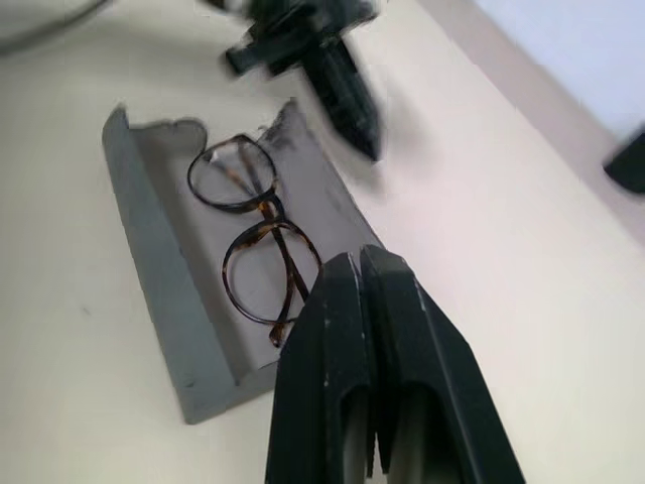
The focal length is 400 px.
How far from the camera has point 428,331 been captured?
0.065m

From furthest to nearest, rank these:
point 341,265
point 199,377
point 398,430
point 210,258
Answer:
1. point 210,258
2. point 199,377
3. point 341,265
4. point 398,430

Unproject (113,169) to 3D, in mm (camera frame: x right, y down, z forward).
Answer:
(-113, -40, 219)

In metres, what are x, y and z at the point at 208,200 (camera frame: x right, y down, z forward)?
(-0.065, -0.025, 0.236)

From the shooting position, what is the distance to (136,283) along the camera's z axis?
0.190 m

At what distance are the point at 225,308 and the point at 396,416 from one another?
154 millimetres

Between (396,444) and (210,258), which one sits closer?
(396,444)

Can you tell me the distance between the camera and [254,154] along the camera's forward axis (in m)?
0.259

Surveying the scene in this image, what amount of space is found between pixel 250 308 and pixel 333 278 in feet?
0.456

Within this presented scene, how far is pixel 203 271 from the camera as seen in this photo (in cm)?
21.1

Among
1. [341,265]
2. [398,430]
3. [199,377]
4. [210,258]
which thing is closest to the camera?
[398,430]

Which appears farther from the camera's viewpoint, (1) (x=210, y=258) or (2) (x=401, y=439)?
(1) (x=210, y=258)

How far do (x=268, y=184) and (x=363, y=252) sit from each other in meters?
0.171

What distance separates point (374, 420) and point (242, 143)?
22.5 cm

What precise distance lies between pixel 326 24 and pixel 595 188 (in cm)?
37.0

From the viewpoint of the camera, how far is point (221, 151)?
0.254m

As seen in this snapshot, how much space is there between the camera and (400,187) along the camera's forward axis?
1.010ft

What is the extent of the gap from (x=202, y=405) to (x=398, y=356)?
12.8cm

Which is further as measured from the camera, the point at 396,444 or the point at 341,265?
the point at 341,265

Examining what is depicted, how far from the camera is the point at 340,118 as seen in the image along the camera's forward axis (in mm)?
243

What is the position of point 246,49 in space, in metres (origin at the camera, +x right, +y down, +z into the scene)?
(-0.039, -0.107, 0.220)

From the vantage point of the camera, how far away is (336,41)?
0.755 feet

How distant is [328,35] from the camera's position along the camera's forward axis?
225mm
